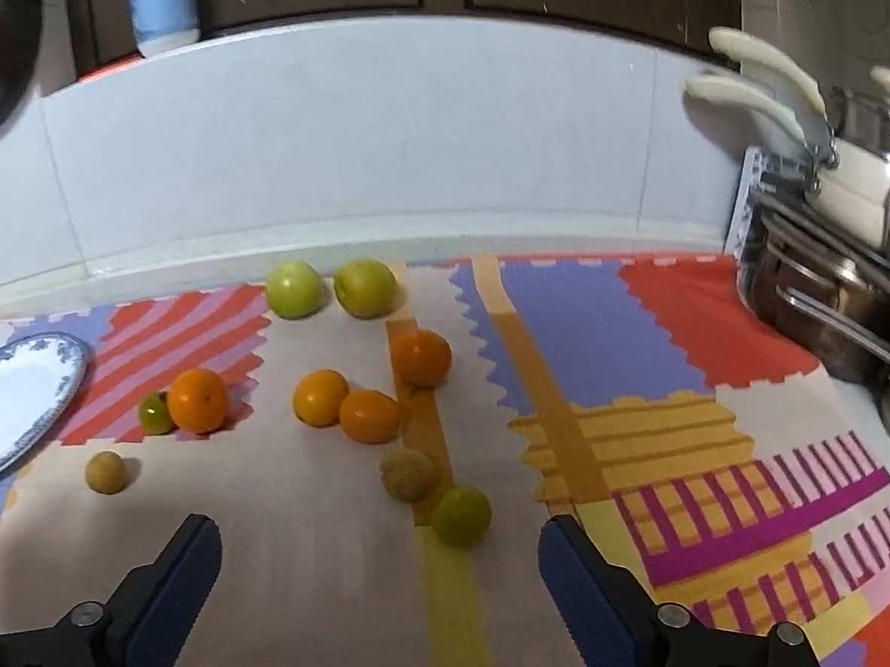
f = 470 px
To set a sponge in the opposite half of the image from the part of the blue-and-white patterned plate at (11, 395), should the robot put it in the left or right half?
Right

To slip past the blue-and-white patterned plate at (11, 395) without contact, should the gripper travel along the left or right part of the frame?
Right

